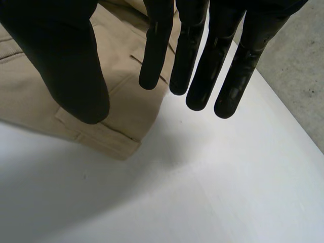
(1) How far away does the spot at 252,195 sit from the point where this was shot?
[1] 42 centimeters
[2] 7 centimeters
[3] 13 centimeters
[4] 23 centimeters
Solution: 4
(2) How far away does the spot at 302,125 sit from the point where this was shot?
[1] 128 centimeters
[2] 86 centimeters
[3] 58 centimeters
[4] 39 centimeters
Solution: 3
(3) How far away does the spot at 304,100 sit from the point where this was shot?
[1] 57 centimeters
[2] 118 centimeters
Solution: 1
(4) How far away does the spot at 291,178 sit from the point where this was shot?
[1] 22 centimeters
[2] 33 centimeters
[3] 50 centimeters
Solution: 2
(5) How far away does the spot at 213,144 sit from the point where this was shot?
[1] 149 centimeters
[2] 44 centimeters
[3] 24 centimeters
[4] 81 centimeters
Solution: 3
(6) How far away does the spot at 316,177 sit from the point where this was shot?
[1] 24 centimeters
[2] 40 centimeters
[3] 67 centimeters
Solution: 2
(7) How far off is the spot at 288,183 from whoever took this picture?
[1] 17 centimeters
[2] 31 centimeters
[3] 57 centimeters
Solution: 2
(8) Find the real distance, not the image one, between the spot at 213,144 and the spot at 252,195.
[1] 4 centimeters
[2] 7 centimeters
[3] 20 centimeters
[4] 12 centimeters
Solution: 2
